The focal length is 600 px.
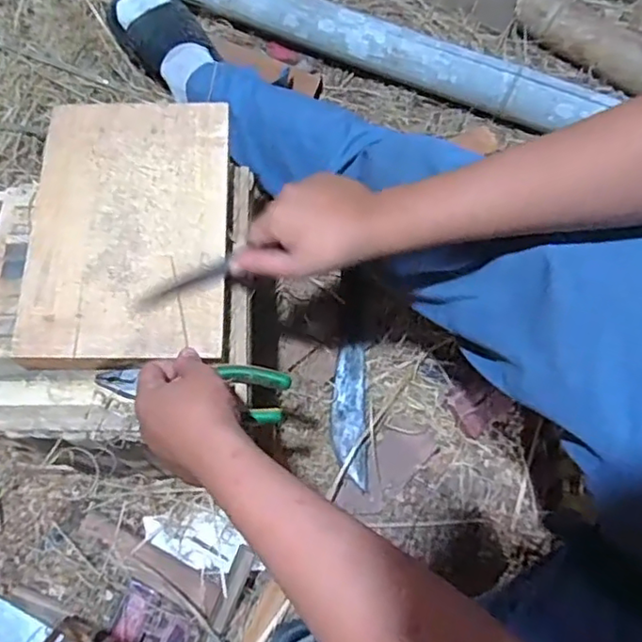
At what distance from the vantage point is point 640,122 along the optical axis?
1.363 ft

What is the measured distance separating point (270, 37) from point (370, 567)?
2.943 ft

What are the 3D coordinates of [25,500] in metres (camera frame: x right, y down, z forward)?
(-0.371, 0.224, 0.739)

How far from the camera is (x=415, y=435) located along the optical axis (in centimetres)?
77.2

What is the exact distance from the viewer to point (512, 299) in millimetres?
522

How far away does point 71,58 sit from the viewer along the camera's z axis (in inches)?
36.76

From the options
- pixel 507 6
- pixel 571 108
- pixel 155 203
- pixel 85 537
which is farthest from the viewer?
pixel 507 6

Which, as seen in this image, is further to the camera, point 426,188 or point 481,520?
point 481,520

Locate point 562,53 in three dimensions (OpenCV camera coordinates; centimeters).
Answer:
(39.9, -45.2, 103.5)

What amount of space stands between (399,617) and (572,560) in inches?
6.62

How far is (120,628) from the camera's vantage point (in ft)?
2.310

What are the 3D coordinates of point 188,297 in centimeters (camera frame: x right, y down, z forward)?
(-12.2, -2.2, 54.3)

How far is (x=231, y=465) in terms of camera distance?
1.265 feet

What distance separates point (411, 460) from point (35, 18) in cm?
90.6

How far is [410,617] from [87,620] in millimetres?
545

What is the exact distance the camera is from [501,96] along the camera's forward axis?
3.082 ft

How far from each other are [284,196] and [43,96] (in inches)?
24.23

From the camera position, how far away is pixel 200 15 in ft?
3.215

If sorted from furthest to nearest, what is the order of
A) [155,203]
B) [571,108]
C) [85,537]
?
1. [571,108]
2. [85,537]
3. [155,203]

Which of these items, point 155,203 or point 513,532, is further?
point 513,532

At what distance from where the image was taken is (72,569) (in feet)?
2.400

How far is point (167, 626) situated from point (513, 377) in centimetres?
47.7
